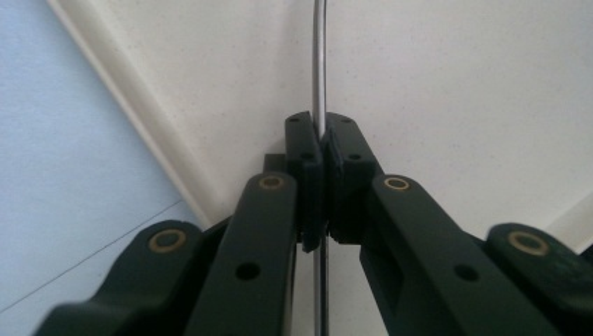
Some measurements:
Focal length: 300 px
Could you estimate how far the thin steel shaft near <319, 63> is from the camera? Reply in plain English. The thin steel shaft near <319, 63> is at a depth of 9.7 centimetres.
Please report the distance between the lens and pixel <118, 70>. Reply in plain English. The depth of pixel <118, 70> is 9.9 centimetres.
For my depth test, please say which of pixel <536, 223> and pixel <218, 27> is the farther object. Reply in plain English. Given pixel <536, 223> and pixel <218, 27>, the farther one from the lens is pixel <536, 223>.
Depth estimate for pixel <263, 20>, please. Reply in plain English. The camera is separated from pixel <263, 20> by 11.0 centimetres.
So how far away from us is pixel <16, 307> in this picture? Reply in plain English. From where the picture was taken, pixel <16, 307> is about 10.1 centimetres away.
